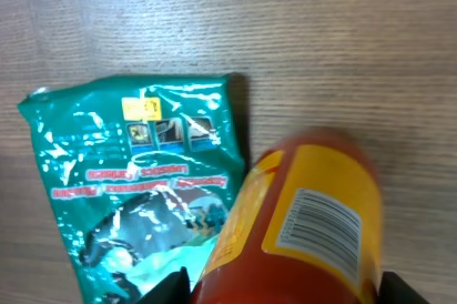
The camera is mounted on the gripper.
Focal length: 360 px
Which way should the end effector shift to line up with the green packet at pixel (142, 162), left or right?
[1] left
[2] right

1

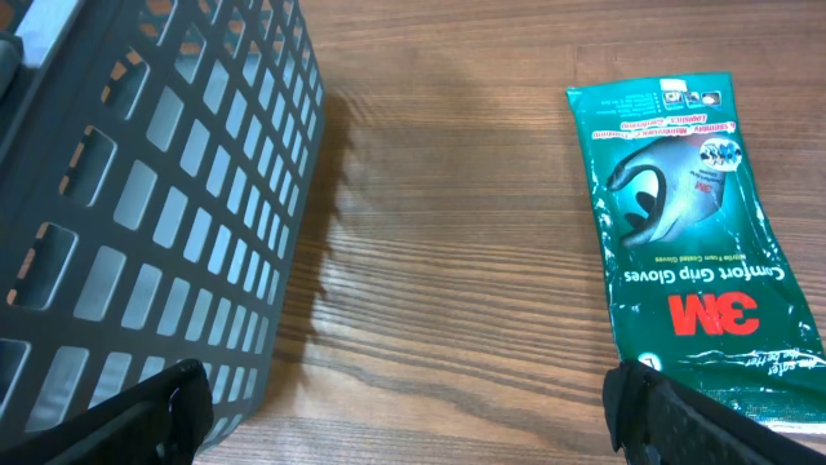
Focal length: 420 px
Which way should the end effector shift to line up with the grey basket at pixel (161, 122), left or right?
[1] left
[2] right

1

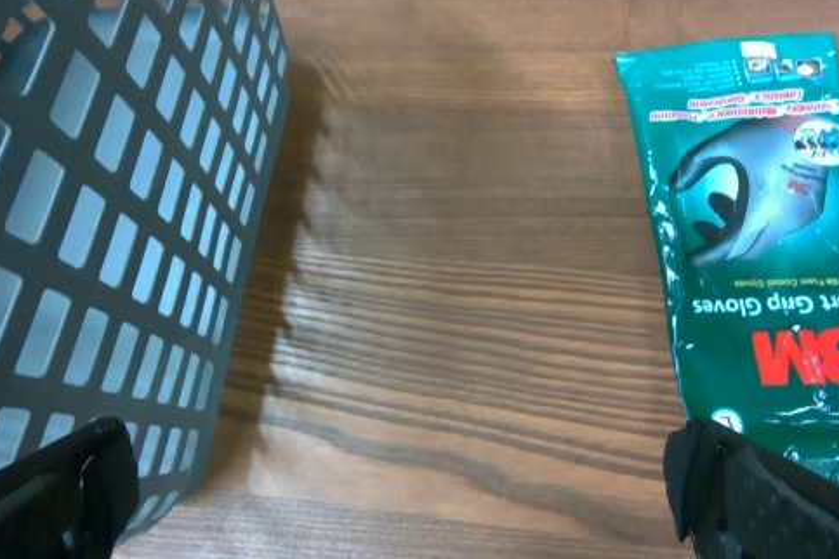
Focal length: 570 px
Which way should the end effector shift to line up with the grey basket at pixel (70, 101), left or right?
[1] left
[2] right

1

